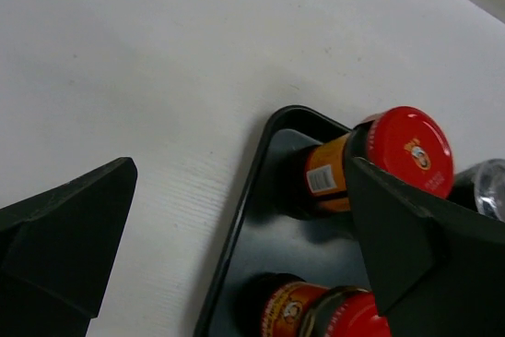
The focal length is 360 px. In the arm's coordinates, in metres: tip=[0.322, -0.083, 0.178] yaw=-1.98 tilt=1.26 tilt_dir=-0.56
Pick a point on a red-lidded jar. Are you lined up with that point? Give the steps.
Red-lidded jar: at (399, 139)
Where the gripper would land if it went straight down: (164, 210)
Gap right in the image ≈ 0.117 m
Gap up in the image ≈ 0.032 m
Image right, in the arm's axes = (cos(yaw), sin(yaw)) = (cos(-1.98), sin(-1.98)) = (-0.398, -0.917)
Image up, in the arm's axes = (-sin(yaw), cos(yaw)) = (0.917, -0.398)
Move = gap right · image right + gap up · image up = 0.117 · (-0.398, -0.917) + 0.032 · (0.917, -0.398) = (-0.017, -0.120) m
Target = tip + move = (0.322, -0.083) + (-0.017, -0.120) = (0.305, -0.203) m
Length of the move = √((-0.017)² + (-0.120)²) = 0.121 m
Lined up (within 0.02 m)? 0.121 ≥ 0.02, so no
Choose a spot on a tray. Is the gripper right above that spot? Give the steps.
Tray: at (319, 250)
Where the gripper would land if it went straight down: (164, 210)
Gap right in the image ≈ 0.143 m
Gap up in the image ≈ -0.032 m
Image right, in the arm's axes = (cos(yaw), sin(yaw)) = (cos(-1.98), sin(-1.98)) = (-0.398, -0.917)
Image up, in the arm's axes = (-sin(yaw), cos(yaw)) = (0.917, -0.398)
Move = gap right · image right + gap up · image up = 0.143 · (-0.398, -0.917) + (-0.032) · (0.917, -0.398) = (-0.086, -0.118) m
Target = tip + move = (0.322, -0.083) + (-0.086, -0.118) = (0.236, -0.201) m
Length of the move = √((-0.086)² + (-0.118)²) = 0.146 m
Lined up (within 0.02 m)? 0.146 ≥ 0.02, so no
